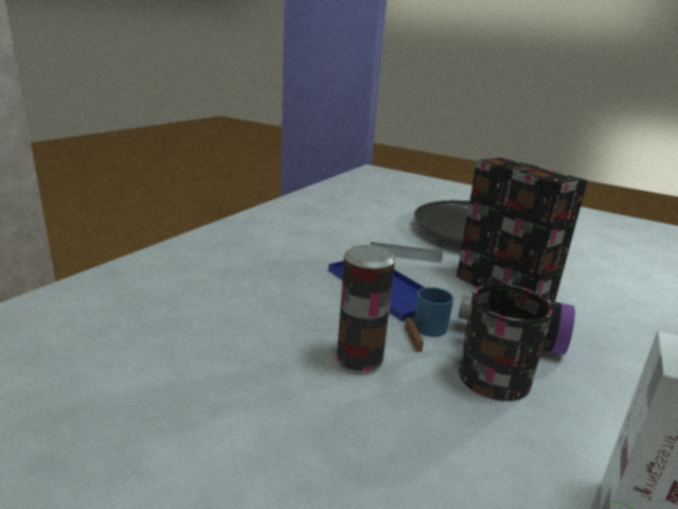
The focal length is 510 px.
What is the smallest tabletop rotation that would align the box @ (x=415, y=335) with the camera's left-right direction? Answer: around 82 degrees
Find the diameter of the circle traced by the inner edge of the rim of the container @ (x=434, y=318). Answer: around 4.1cm
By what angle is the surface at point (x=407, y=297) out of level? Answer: around 0 degrees
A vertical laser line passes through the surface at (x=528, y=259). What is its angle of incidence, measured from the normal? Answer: around 90 degrees
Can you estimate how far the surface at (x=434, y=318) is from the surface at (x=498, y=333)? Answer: around 12.7cm
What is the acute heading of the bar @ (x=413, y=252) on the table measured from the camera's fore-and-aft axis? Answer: around 82 degrees
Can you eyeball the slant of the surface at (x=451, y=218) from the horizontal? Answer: around 1 degree
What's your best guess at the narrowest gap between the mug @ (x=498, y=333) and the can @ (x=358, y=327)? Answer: around 8.4cm
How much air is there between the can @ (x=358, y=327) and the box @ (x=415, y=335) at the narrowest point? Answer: around 4.5cm
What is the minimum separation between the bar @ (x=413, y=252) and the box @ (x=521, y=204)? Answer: around 4.9cm
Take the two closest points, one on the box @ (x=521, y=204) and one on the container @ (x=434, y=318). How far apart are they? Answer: around 12.3cm
